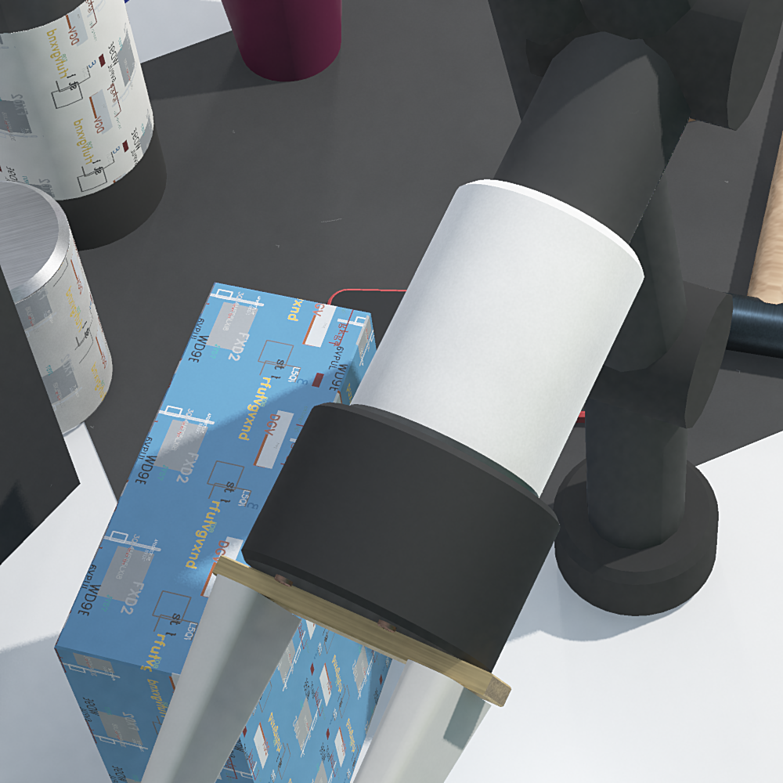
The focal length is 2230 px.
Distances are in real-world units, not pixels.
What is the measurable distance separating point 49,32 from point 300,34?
0.18 metres

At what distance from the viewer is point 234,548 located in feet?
2.50

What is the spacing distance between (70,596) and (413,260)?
0.786 feet

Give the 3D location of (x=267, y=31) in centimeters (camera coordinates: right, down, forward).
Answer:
(-6.3, -18.3, 113.6)

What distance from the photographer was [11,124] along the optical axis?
1043mm

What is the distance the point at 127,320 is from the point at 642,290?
0.38 m

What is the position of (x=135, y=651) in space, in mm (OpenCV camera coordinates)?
(-85, 87, 743)

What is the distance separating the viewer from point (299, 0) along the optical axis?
1.12 m

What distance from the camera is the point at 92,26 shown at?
101.2cm

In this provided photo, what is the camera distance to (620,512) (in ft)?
3.05

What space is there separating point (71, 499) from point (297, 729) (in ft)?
0.79

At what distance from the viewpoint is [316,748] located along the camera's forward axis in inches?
34.21

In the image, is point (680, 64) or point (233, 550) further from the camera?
point (233, 550)

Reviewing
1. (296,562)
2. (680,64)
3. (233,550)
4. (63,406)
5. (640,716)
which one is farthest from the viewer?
(63,406)

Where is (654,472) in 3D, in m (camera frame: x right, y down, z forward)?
(0.106, 0.033, 0.903)

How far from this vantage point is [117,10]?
40.59 inches

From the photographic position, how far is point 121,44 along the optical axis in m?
1.04

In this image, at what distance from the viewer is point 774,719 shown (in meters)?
0.94

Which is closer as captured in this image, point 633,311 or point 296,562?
point 296,562

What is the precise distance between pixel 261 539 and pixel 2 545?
0.35 metres

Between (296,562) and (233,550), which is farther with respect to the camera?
(233,550)

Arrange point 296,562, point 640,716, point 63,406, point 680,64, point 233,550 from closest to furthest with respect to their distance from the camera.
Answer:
1. point 296,562
2. point 680,64
3. point 233,550
4. point 640,716
5. point 63,406

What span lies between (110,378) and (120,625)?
0.33 meters
